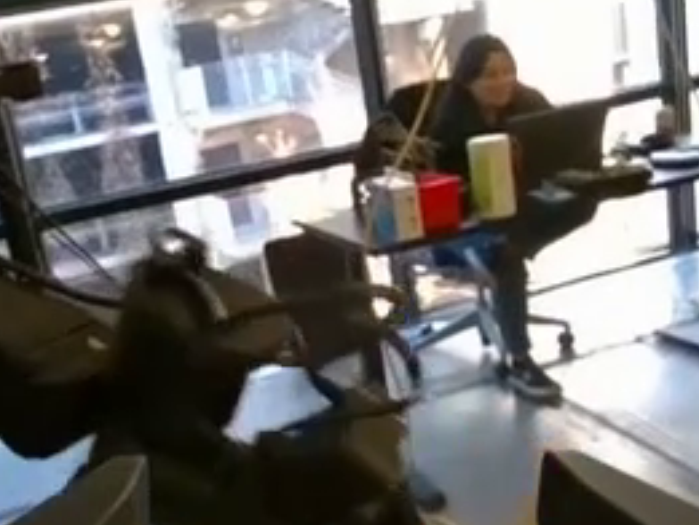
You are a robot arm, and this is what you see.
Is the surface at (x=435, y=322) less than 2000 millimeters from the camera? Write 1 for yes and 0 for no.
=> 0
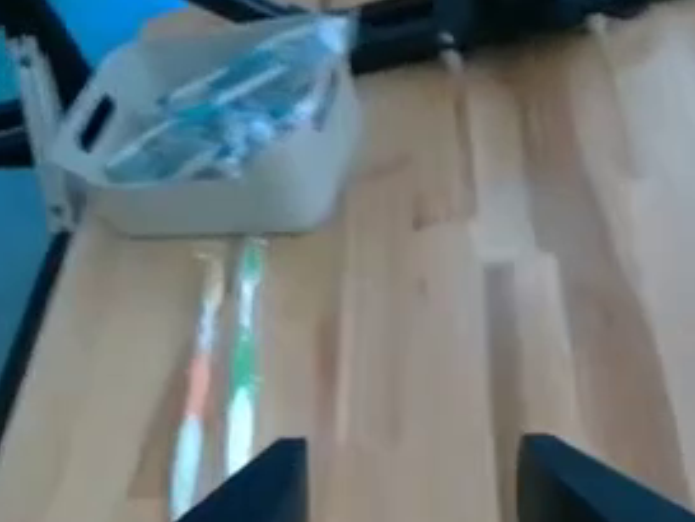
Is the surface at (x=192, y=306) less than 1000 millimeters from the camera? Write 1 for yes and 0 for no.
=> 1
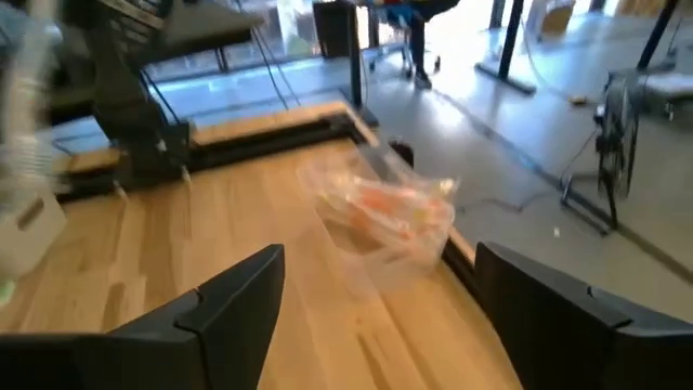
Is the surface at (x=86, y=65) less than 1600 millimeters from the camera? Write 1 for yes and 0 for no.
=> 1
